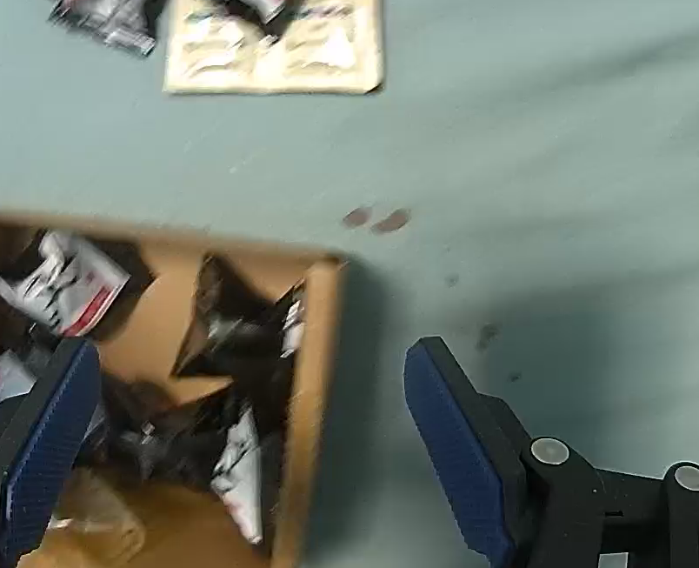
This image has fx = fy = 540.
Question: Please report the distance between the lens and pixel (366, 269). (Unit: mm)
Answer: 218 millimetres or so.

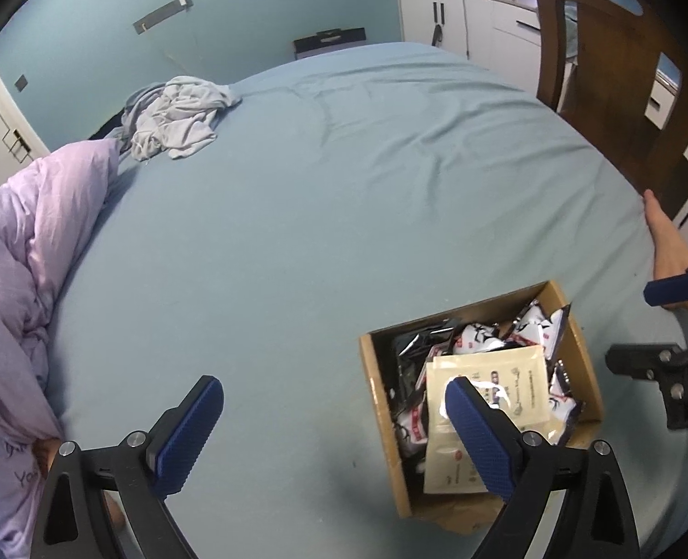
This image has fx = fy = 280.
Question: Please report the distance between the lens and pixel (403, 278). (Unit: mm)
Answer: 288 millimetres or so.

